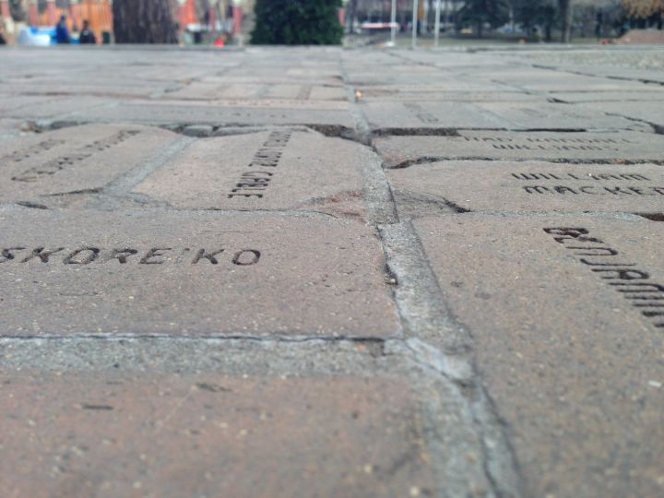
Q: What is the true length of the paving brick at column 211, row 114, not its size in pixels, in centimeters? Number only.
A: 17.8
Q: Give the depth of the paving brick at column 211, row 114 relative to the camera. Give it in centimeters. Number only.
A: 67.9
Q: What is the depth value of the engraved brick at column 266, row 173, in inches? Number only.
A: 19.2
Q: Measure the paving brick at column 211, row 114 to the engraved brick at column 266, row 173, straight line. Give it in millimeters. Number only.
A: 204
